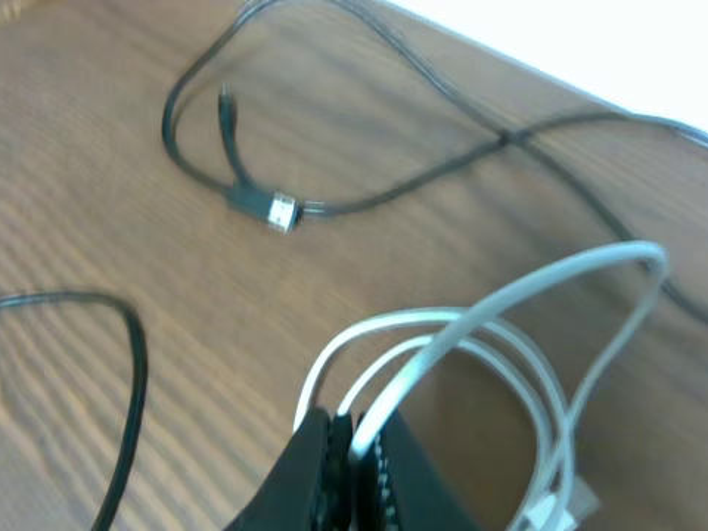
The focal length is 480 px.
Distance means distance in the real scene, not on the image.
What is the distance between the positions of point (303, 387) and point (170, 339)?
0.068m

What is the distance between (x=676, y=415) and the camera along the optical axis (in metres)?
0.207

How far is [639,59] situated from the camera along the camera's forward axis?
0.898 feet

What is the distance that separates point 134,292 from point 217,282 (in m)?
0.041

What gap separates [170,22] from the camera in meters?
0.353

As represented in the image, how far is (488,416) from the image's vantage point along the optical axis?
207 mm

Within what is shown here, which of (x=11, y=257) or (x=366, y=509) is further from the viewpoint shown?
(x=11, y=257)

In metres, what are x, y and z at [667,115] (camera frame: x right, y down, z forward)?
(0.188, -0.090, 0.284)

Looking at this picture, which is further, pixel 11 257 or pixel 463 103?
pixel 463 103

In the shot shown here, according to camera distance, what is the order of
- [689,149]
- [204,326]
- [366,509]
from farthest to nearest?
[689,149], [204,326], [366,509]

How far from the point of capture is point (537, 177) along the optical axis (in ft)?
0.901

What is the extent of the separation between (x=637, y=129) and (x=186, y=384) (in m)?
0.295

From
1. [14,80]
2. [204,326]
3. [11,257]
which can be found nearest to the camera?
[204,326]

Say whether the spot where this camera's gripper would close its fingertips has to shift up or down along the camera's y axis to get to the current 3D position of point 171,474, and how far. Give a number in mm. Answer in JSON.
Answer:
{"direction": "down", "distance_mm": 52}

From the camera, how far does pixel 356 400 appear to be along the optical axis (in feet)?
0.692

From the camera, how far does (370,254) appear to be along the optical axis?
9.82 inches

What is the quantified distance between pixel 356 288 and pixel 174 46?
0.233m

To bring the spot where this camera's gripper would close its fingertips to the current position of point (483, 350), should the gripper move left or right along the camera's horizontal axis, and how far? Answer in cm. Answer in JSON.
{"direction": "right", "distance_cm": 6.0}

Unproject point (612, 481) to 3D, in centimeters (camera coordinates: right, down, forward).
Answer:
(10.6, 8.8, 19.4)

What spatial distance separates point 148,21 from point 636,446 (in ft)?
1.331

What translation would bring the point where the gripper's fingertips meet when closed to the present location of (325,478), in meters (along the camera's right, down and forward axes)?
(-0.004, -0.001, -0.021)

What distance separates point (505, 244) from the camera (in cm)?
25.2

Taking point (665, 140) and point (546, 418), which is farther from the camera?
point (665, 140)

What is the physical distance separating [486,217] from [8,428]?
0.248 m

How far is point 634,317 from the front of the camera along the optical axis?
0.755 feet

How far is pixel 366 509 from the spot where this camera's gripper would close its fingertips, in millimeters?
19

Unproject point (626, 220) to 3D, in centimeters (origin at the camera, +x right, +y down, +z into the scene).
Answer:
(14.8, -2.4, 25.9)
